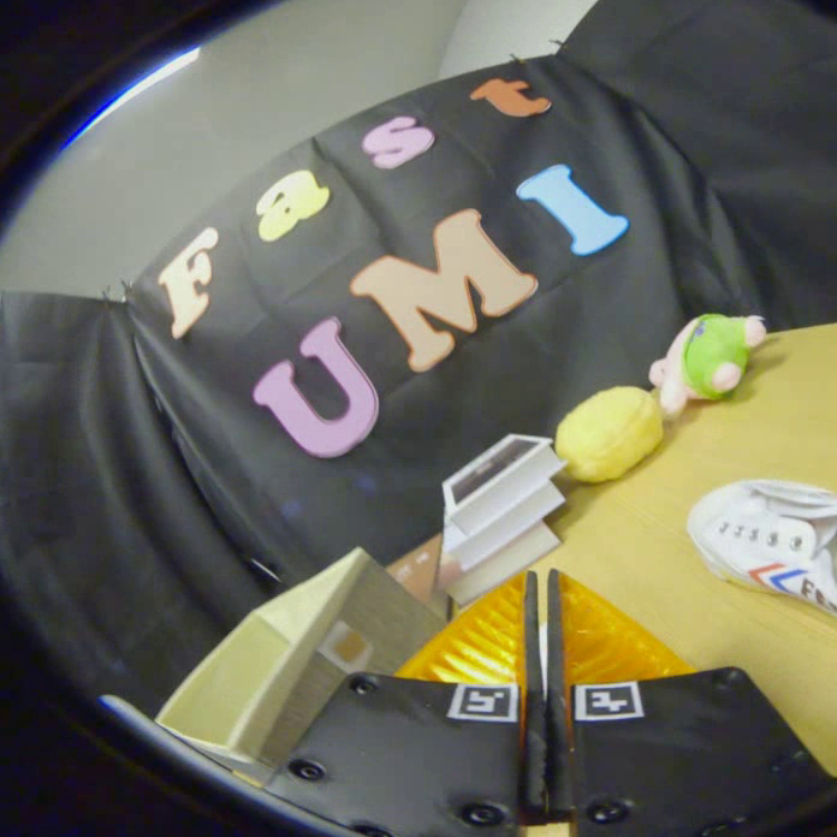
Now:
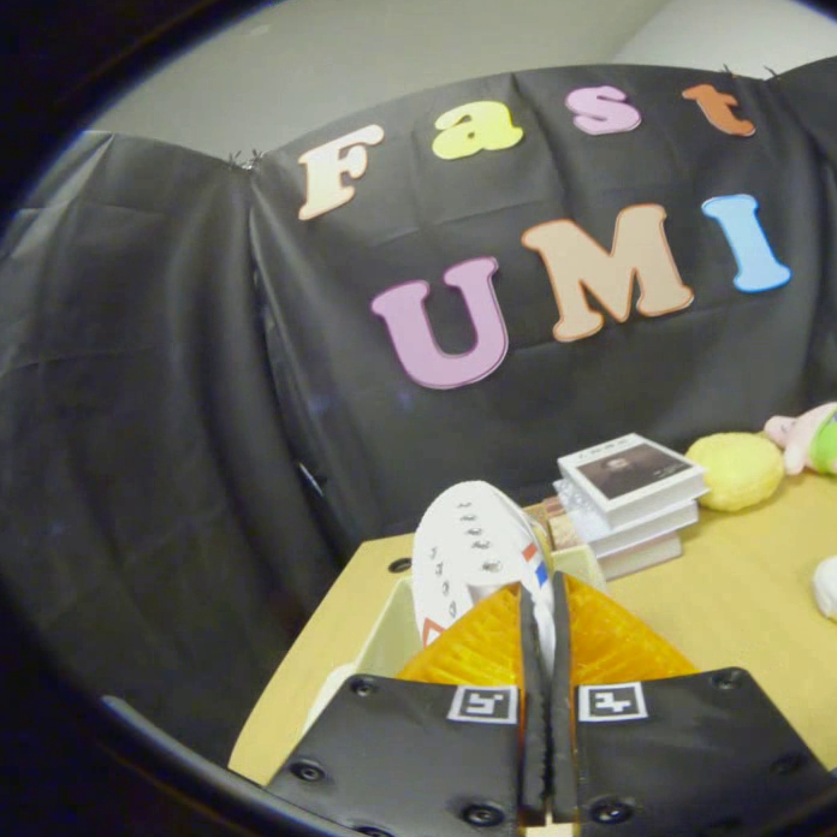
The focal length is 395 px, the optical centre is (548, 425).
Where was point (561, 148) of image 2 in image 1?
[367, 192]
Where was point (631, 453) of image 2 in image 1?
[499, 454]
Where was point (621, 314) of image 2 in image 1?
[468, 324]
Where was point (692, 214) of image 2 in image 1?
[508, 205]
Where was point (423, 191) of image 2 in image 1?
[262, 277]
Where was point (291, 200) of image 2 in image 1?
[163, 320]
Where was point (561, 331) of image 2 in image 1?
[416, 362]
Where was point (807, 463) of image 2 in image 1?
[688, 394]
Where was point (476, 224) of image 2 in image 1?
[314, 291]
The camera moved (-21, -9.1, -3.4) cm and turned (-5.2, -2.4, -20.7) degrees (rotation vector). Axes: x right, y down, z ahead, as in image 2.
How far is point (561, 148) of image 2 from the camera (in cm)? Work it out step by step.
Same point in image 1: (367, 192)
Lens distortion: too large to triangulate
Depth by eye: about 80.1 cm
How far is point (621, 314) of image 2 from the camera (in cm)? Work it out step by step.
Same point in image 1: (468, 324)
Lens distortion: too large to triangulate
Depth by eye: about 93.8 cm
